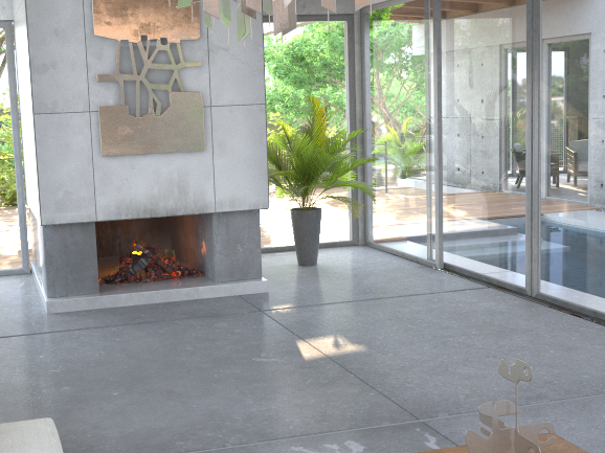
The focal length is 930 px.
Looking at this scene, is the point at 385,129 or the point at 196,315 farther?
the point at 385,129

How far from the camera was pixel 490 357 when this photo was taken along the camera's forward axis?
626 centimetres

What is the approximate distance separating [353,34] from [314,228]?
98.4 inches

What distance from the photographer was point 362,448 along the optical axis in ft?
15.4

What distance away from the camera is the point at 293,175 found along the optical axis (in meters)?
9.63

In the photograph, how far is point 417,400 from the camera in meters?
5.41

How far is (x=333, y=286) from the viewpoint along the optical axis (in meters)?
8.72

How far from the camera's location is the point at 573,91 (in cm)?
733

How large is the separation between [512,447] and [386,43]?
746cm

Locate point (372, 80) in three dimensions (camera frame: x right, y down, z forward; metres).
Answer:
(0.78, -1.65, 10.57)

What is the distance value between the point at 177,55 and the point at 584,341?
13.1 feet

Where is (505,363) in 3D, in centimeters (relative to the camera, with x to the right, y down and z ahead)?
(68, 46, 321)

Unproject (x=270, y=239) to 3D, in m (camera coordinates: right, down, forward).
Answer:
(-0.37, 0.15, 10.74)

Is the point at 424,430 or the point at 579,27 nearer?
the point at 424,430

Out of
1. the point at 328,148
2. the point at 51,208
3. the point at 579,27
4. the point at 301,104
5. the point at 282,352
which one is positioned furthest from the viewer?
the point at 301,104

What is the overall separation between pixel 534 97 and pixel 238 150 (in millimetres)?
2534

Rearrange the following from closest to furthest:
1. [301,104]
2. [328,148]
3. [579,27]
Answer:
[579,27]
[328,148]
[301,104]

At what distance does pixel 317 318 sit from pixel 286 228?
343cm

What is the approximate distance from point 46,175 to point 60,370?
7.16 feet

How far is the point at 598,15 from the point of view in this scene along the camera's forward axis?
22.9 ft

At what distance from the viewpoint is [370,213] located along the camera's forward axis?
1090cm

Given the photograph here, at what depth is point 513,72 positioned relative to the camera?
807 cm

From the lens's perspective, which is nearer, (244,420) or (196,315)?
(244,420)
